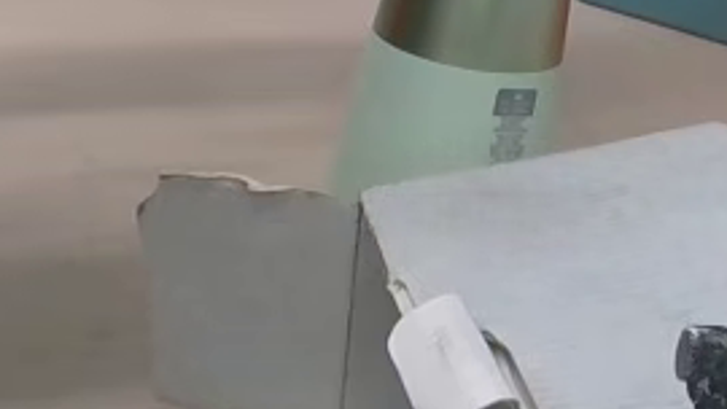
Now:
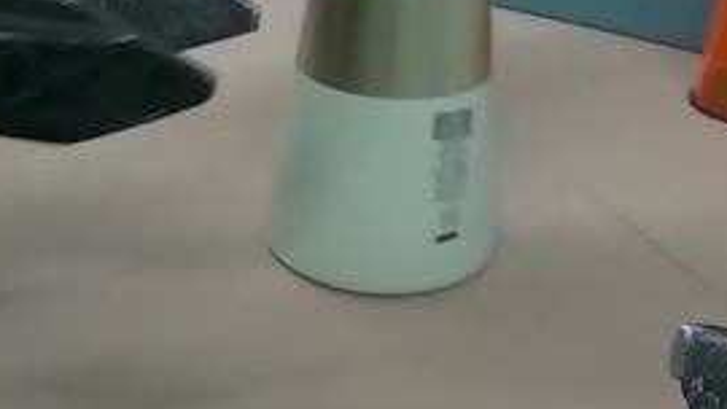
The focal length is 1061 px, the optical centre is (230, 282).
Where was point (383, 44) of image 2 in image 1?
[456, 12]
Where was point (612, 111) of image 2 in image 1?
[694, 114]
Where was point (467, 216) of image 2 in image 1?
hidden
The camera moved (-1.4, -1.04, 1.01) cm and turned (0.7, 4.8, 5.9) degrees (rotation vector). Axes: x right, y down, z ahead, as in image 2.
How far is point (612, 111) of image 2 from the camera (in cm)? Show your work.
Match in image 1: (694, 114)
Lens distortion: small
With the camera's turn undone = (694, 114) rotated by (-0.7, -4.8, -5.9) degrees = (573, 92)
Shift in x = 573 - 612 = -39 px
Pixels from centre = 573 - 230 = 343 px
Depth = (focal length * move right - pixels from centre * move ahead) / shift = (1061 * (-1.4) - 343 * 1.01) / (-39) = (-1485.4 - 346.43) / (-39) = -1831.83 / (-39) = 47.0 cm
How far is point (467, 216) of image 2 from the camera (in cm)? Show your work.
Match in image 1: hidden, so can't triangulate
Estimated depth: about 34.2 cm
